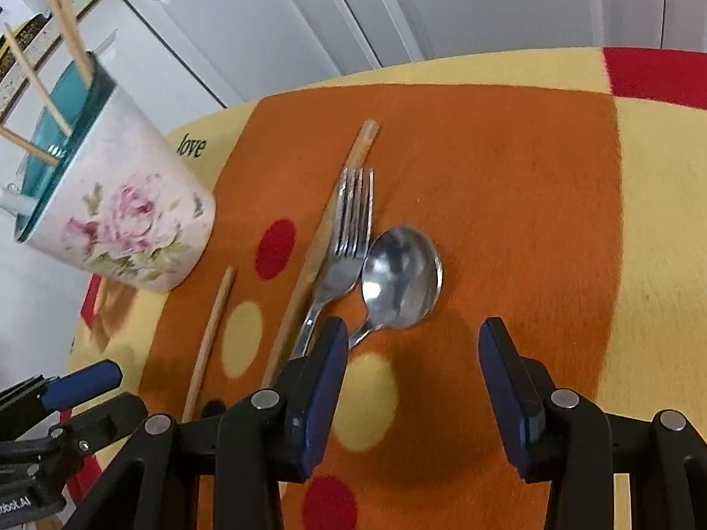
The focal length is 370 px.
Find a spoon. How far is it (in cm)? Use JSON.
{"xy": [401, 278], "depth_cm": 14.1}
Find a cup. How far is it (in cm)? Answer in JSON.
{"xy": [119, 210], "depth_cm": 15.8}
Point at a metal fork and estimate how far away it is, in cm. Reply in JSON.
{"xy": [354, 199], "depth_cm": 18.0}
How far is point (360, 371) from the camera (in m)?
0.15
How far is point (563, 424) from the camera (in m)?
0.07
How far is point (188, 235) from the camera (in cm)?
20.9
